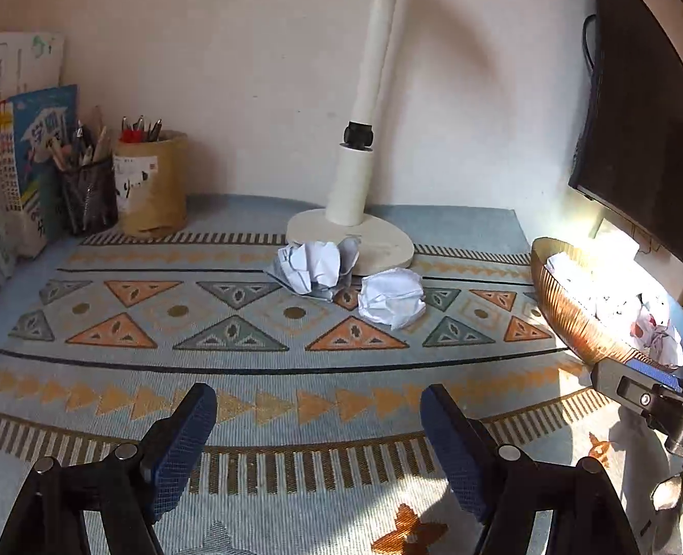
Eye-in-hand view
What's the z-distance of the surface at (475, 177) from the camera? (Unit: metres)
0.480 metres.
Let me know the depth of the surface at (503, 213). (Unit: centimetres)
51.6 centimetres.
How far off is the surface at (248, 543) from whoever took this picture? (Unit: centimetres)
10.6 centimetres.
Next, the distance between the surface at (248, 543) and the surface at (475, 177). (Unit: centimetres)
54.7 centimetres.
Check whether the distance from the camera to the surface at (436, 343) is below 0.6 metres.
Yes.
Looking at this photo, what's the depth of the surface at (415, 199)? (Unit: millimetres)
485 millimetres.
